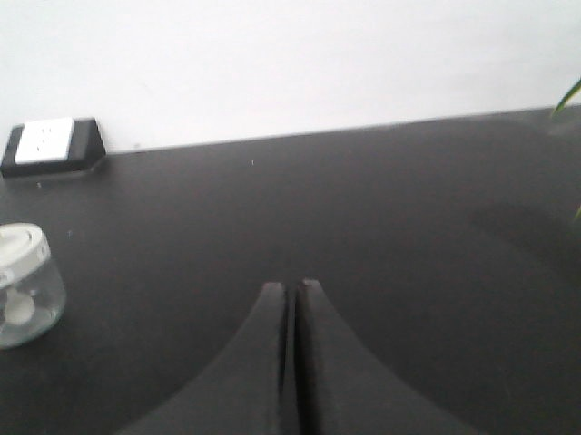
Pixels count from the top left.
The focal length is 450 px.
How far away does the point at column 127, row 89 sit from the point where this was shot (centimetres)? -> 79.0 centimetres
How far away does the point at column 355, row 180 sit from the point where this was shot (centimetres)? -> 62.2 centimetres
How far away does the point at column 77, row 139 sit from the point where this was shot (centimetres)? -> 77.0 centimetres
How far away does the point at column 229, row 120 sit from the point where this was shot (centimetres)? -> 82.9 centimetres
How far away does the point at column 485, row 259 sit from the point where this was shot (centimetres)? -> 42.6 centimetres
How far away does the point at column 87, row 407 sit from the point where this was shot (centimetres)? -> 31.5 centimetres
